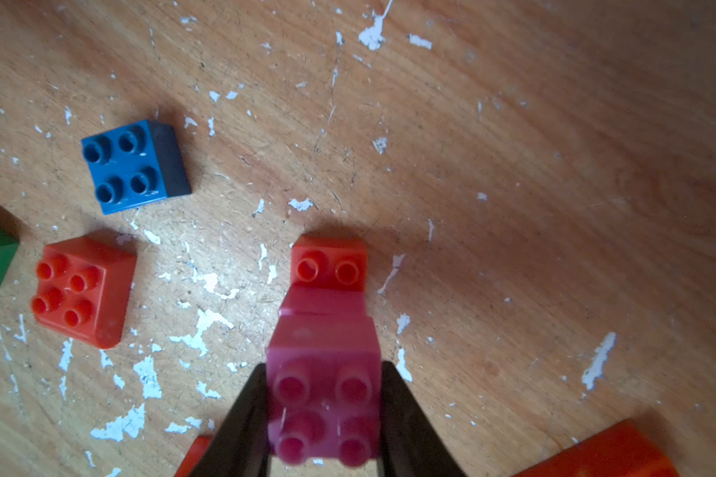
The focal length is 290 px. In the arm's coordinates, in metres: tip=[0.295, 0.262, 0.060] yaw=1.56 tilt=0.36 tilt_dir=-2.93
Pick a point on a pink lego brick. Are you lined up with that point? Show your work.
Pink lego brick: at (323, 407)
Going straight down, the gripper lands at: (326, 378)
Error right in the picture: about 0.001 m
Error up in the picture: about 0.007 m, ignoring height (the point only appears below the landing spot because of the viewpoint)
Picture right, in the arm's axes = (cos(yaw), sin(yaw)) = (cos(1.56), sin(1.56)) = (0.011, 1.000)
Picture up, in the arm's axes = (-sin(yaw), cos(yaw)) = (-1.000, 0.011)
Move = error right * picture right + error up * picture up = 0.001 * (0.011, 1.000) + 0.007 * (-1.000, 0.011) = (-0.007, 0.001) m
Target = tip + move = (0.295, 0.262) + (-0.007, 0.001) = (0.288, 0.263) m
Length of the move = sqrt((-0.007)^2 + 0.001^2) = 0.007 m
Lined up (within 0.02 m)? 0.007 < 0.02, so yes
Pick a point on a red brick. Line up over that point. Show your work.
Red brick: at (328, 266)
Going straight down, the gripper lands at: (326, 378)
Error right in the picture: about -0.002 m
Error up in the picture: about 0.028 m
Picture right, in the arm's axes = (cos(yaw), sin(yaw)) = (cos(1.56), sin(1.56)) = (0.011, 1.000)
Picture up, in the arm's axes = (-sin(yaw), cos(yaw)) = (-1.000, 0.011)
Move = error right * picture right + error up * picture up = -0.002 * (0.011, 1.000) + 0.028 * (-1.000, 0.011) = (-0.028, -0.002) m
Target = tip + move = (0.295, 0.262) + (-0.028, -0.002) = (0.267, 0.260) m
Length of the move = sqrt((-0.028)^2 + (-0.002)^2) = 0.028 m
Lined up already (within 0.02 m)? 0.028 >= 0.02, so no
